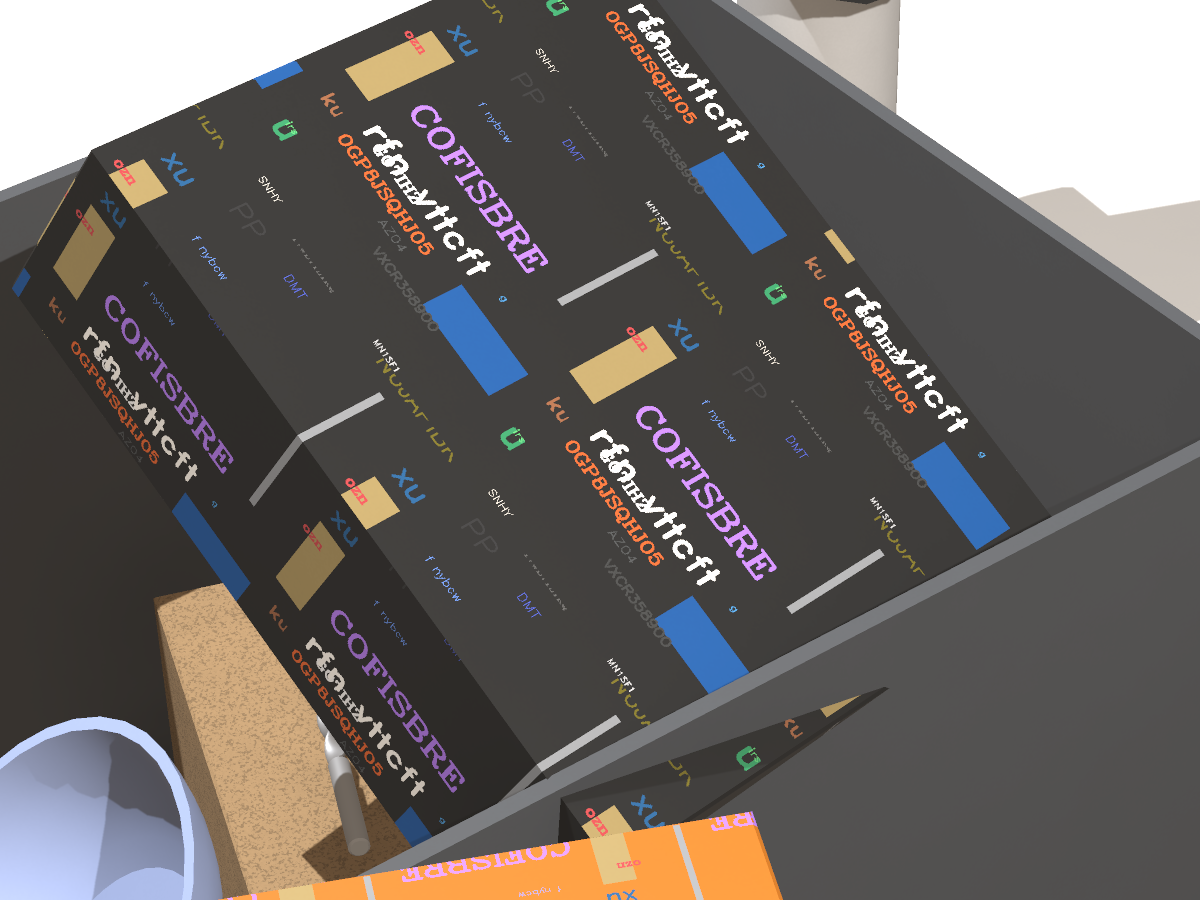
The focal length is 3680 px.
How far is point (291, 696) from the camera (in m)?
0.958
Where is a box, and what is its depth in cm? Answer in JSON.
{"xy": [513, 398], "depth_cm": 80.0}
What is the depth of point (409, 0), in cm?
140.5
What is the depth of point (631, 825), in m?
0.760
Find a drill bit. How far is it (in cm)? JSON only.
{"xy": [345, 795], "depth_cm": 91.1}
